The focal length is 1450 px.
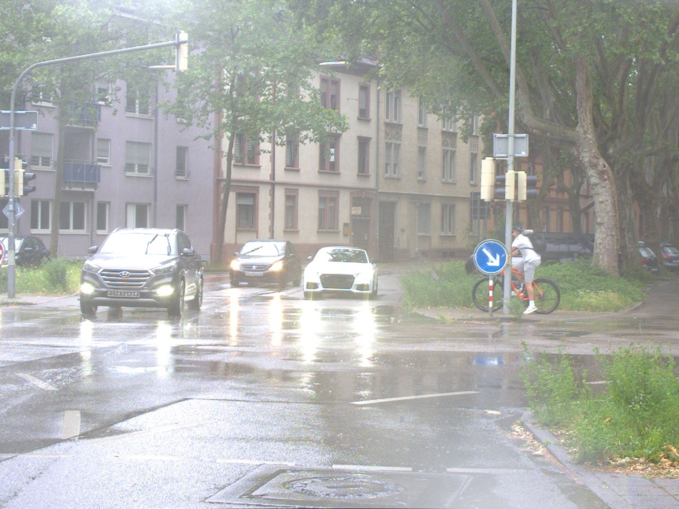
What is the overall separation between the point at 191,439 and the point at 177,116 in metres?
60.1

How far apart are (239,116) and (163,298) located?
126 ft

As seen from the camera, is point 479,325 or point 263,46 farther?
point 263,46

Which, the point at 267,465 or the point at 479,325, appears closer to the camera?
the point at 267,465

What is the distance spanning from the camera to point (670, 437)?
9759 mm

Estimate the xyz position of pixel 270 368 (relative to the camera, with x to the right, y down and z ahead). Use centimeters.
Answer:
(-72, 117, 1505)

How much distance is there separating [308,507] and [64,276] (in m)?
28.4

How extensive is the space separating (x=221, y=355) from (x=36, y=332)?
565 inches

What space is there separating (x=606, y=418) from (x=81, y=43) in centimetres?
4278

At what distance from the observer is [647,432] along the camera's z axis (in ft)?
33.0

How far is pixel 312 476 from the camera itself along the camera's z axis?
8.94 metres

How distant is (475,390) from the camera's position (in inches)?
1085

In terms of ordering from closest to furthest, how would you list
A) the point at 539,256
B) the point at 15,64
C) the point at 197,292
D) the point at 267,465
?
the point at 267,465, the point at 197,292, the point at 539,256, the point at 15,64

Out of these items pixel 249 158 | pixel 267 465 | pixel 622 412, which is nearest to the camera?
pixel 267 465

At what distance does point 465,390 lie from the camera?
27510 mm

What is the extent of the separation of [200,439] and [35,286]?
25815 mm

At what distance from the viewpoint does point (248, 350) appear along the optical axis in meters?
17.5

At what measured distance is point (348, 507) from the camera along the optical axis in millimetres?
7936

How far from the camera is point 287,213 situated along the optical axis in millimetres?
77632

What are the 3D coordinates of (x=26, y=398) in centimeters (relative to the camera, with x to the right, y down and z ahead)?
(-641, 294, 2978)

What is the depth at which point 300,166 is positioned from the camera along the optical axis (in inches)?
3083

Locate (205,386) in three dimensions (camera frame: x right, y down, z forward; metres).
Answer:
(-1.23, 1.20, 13.26)
